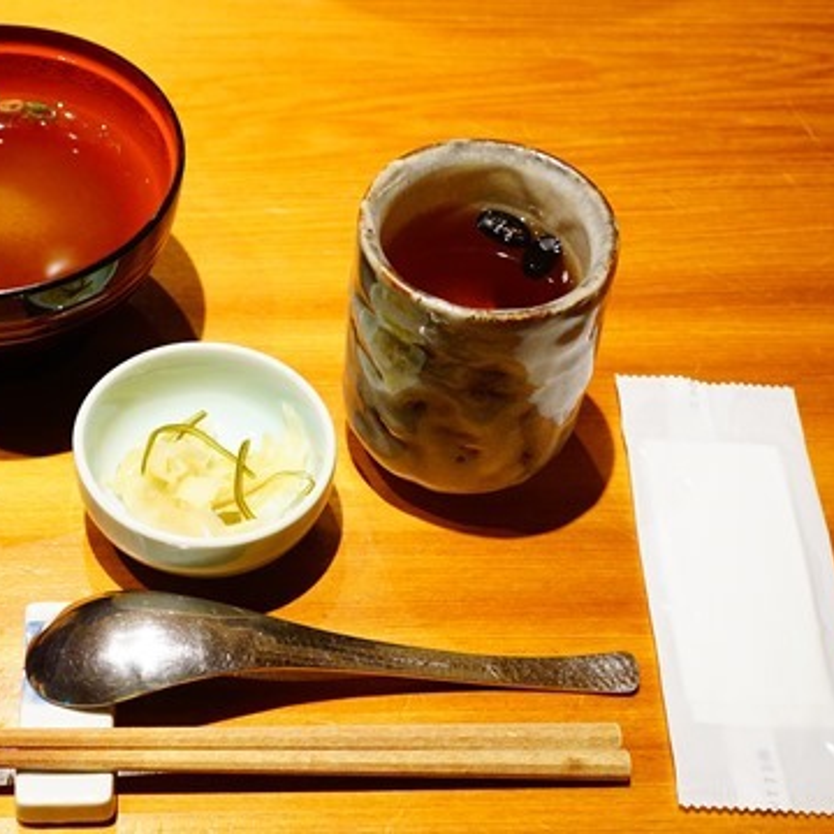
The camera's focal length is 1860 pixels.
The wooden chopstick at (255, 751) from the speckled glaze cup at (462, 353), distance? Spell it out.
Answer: Twelve centimetres
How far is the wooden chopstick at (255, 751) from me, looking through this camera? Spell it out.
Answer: Fifty centimetres
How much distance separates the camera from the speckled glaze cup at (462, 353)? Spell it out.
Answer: Fifty-one centimetres
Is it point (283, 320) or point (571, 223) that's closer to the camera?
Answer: Point (571, 223)
